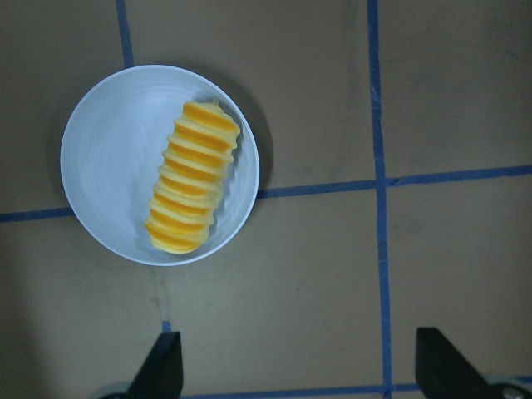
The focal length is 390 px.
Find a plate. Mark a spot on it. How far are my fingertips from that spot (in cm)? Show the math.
Where the fingertips would meet: at (296, 338), depth ~ 16.0 cm
Plate: at (119, 126), depth ~ 40.0 cm
Forward = object depth - fingertip depth = 40.0 - 16.0 = 24.0 cm
Right of the fingertips ~ -16.5 cm
Down from the fingertips ~ -13.3 cm
Total distance = sqrt(forward**2 + right**2 + down**2) = sqrt(24.0**2 + (-16.5)**2 + (-13.3)**2) = 32.0 cm
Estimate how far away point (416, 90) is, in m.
0.38
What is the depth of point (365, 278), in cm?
41.8
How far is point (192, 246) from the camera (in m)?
0.38
